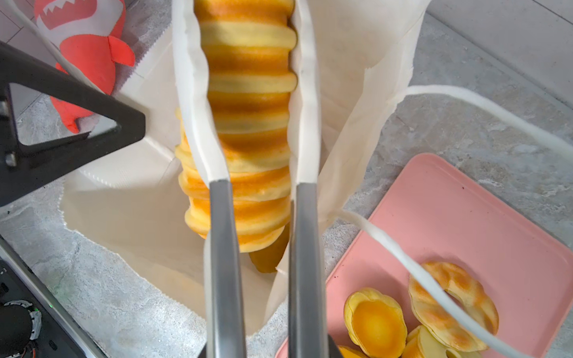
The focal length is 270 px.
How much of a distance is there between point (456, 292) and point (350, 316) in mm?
149

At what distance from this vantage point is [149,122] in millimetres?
165

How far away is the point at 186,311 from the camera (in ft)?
1.19

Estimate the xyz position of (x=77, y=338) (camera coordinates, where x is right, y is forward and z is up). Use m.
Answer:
(-0.297, 0.345, -0.212)

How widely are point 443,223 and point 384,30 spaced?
12.32 inches

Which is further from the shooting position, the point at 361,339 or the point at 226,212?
the point at 361,339

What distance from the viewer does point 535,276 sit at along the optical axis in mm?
387

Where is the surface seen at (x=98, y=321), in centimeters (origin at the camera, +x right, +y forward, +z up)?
(-27.2, 35.5, -19.2)

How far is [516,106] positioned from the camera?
0.46 meters

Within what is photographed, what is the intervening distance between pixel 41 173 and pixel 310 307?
0.464ft

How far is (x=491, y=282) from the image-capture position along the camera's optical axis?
383 millimetres

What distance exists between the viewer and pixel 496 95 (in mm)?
459

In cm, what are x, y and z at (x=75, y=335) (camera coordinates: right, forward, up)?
(-30.2, 34.6, -20.7)

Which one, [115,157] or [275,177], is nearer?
[275,177]

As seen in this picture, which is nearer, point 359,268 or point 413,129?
point 359,268

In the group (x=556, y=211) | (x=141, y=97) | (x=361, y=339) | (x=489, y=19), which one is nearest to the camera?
(x=141, y=97)

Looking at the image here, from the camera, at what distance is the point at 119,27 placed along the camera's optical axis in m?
0.43

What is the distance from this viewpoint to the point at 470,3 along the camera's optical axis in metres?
0.47

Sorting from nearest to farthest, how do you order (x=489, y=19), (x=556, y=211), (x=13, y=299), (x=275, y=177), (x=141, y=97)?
(x=275, y=177)
(x=141, y=97)
(x=13, y=299)
(x=556, y=211)
(x=489, y=19)

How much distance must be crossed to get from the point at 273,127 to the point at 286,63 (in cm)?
2.4

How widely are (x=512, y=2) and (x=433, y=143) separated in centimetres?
21.5

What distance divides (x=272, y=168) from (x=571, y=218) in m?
0.51

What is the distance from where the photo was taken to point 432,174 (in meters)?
0.42
